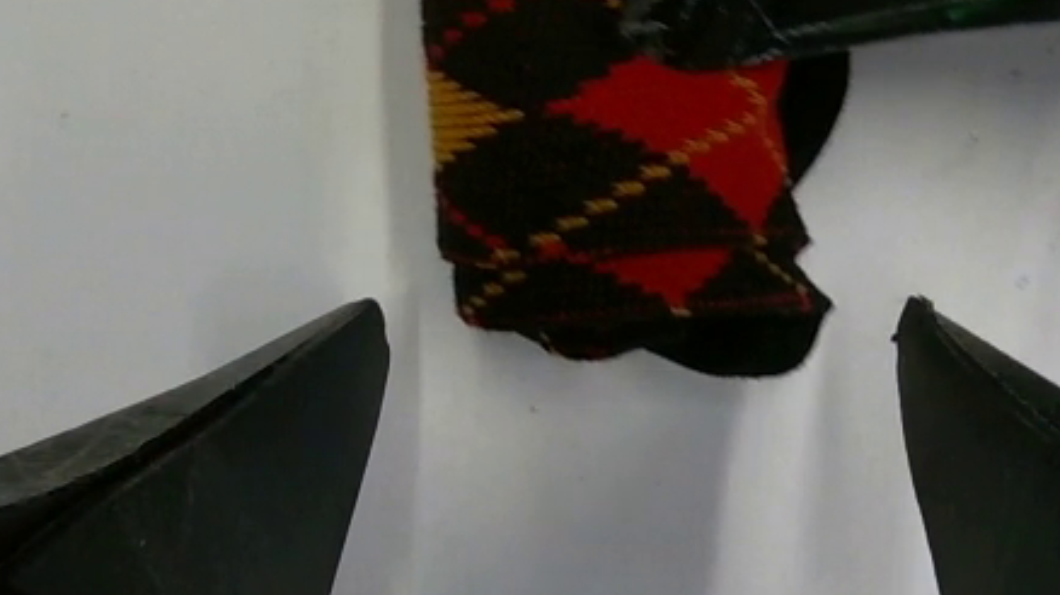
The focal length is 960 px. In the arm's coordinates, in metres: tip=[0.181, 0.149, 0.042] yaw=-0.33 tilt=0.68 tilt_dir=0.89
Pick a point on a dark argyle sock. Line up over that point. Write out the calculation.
Dark argyle sock: at (615, 209)
Where the gripper would land: (636, 328)
Offset right in the picture ≈ -0.004 m
Offset up in the picture ≈ 0.021 m
Picture right, in the arm's axes = (cos(yaw), sin(yaw)) = (cos(-0.33), sin(-0.33)) = (0.946, -0.324)
Picture up, in the arm's axes = (-sin(yaw), cos(yaw)) = (0.324, 0.946)
Move = offset right × picture right + offset up × picture up = -0.004 × (0.946, -0.324) + 0.021 × (0.324, 0.946) = (0.003, 0.021) m
Target = tip + move = (0.181, 0.149) + (0.003, 0.021) = (0.184, 0.170) m
Length of the move = √(0.003² + 0.021²) = 0.021 m
Lined up before the move (within 0.02 m)? 0.021 ≥ 0.02, so no
